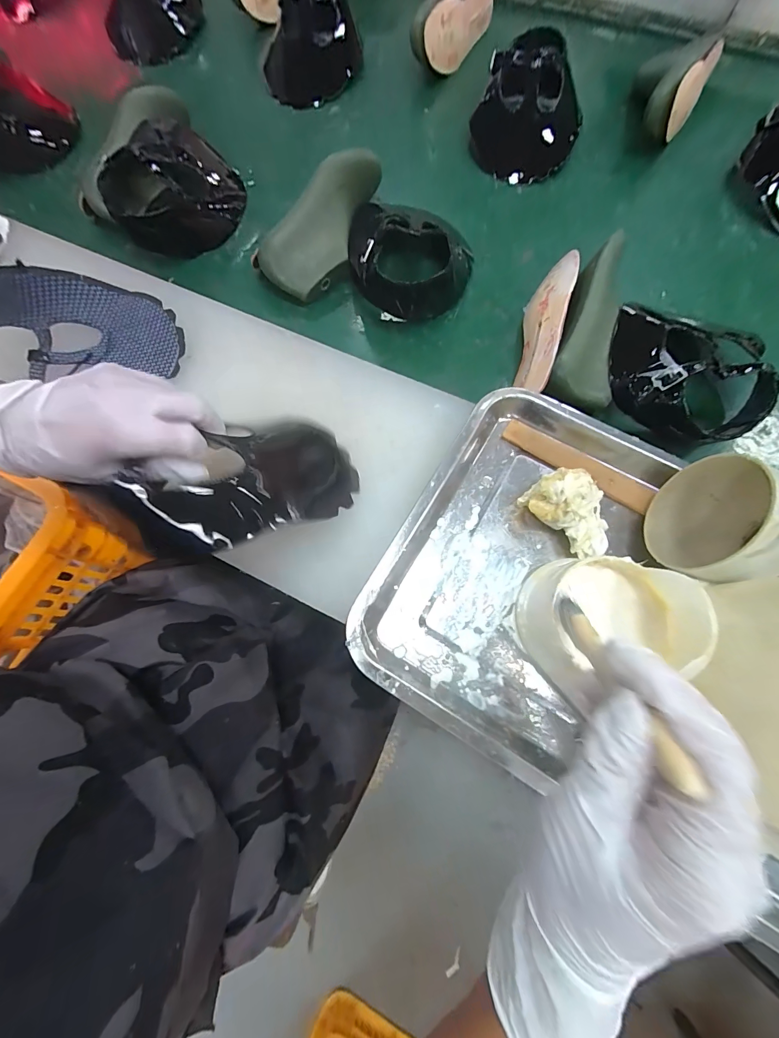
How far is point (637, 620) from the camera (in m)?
0.208
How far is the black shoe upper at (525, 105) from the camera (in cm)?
49.1
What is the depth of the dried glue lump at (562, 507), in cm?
30.3
